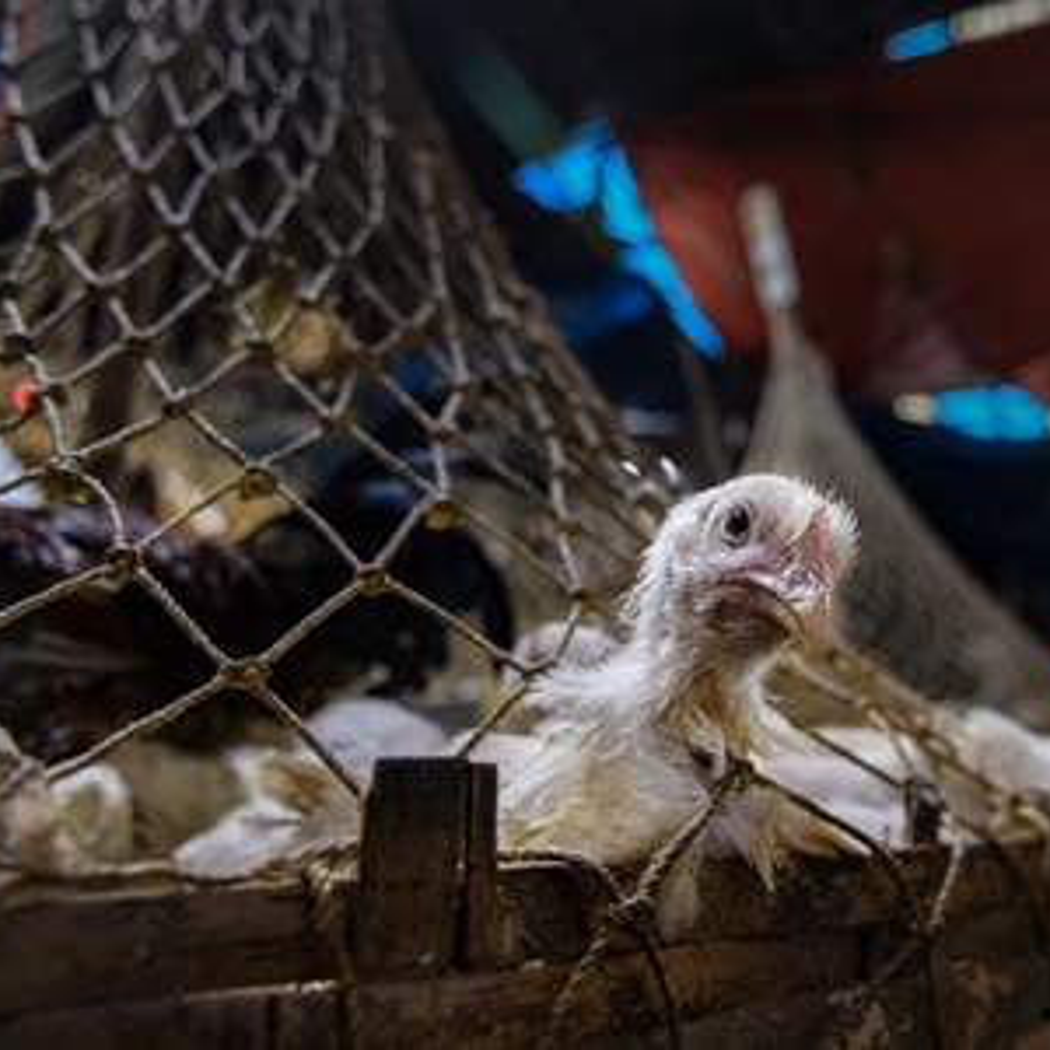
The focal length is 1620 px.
Prompt: Estimate depth: the hanging net near [901, 558]. Report lengths in mm. Leave out the unit.
Response: 1146

